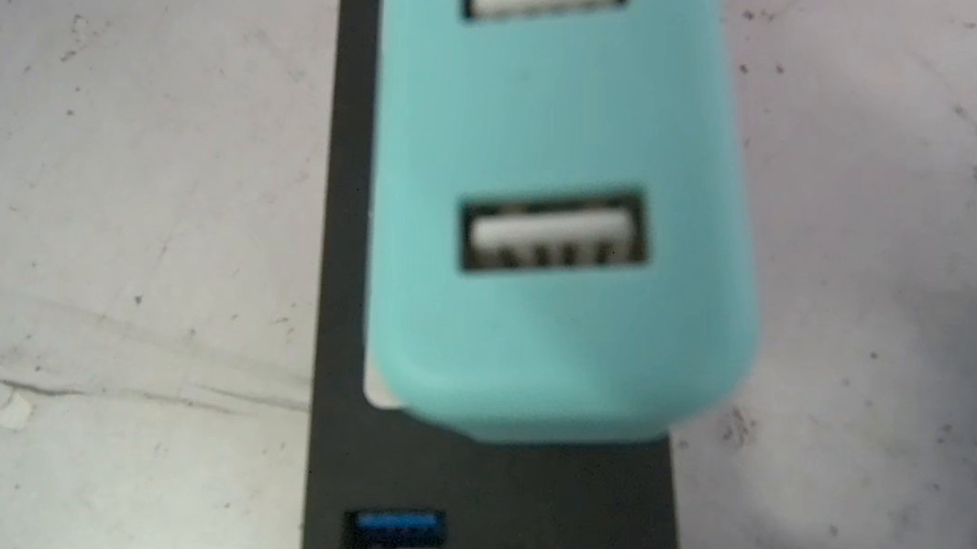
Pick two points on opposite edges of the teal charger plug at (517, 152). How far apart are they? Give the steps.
True span ≈ 2.6 cm
Edges: (372, 152), (740, 152)
Apparent span = 740 − 372 = 368 px
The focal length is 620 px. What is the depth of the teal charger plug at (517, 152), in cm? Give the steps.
Distance from the camera = focal length × true span ÷ apparent span = 620 × 2.6 ÷ 368 = 4.4 cm
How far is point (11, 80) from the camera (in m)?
0.14
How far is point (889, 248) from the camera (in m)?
0.12
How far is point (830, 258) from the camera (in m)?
0.12
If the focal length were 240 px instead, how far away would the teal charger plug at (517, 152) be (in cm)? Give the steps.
Distance from the camera = focal length × true span ÷ apparent span = 240 × 2.6 ÷ 368 = 1.7 cm
